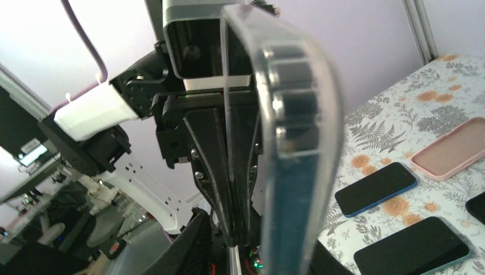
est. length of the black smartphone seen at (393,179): 0.147 m.
